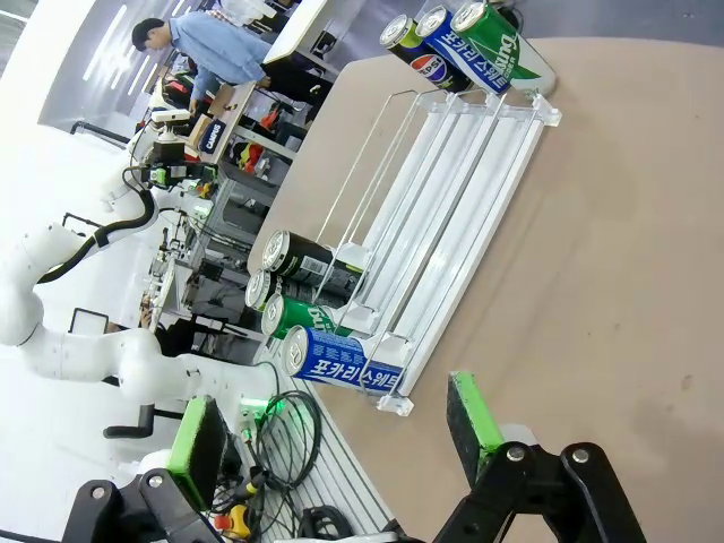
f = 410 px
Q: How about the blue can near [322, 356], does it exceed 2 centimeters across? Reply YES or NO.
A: YES
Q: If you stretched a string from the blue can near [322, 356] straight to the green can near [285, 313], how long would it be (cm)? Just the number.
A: 9
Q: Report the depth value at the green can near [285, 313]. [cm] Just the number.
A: 45
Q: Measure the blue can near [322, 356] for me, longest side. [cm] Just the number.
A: 13
